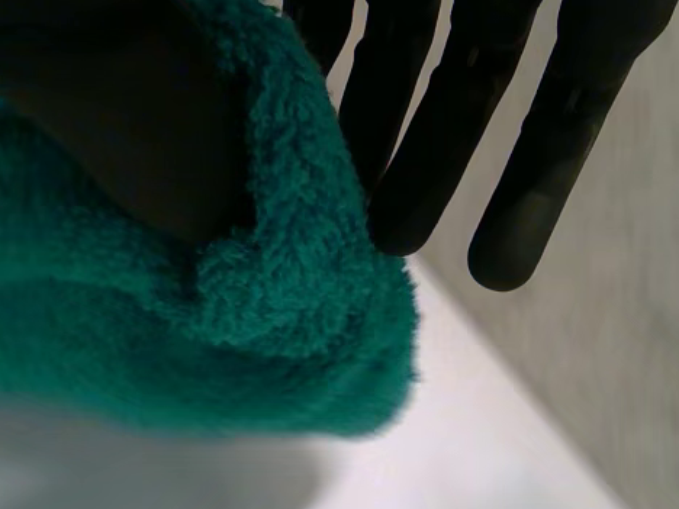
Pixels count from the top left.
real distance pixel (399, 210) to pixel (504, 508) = 34.5 centimeters
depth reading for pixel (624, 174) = 61.7 centimeters
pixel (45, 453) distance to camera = 18.6 centimeters
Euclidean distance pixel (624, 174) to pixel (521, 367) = 23.9 centimeters
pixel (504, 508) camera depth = 39.7 centimeters
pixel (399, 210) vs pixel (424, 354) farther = pixel (424, 354)
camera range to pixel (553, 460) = 55.9 centimeters
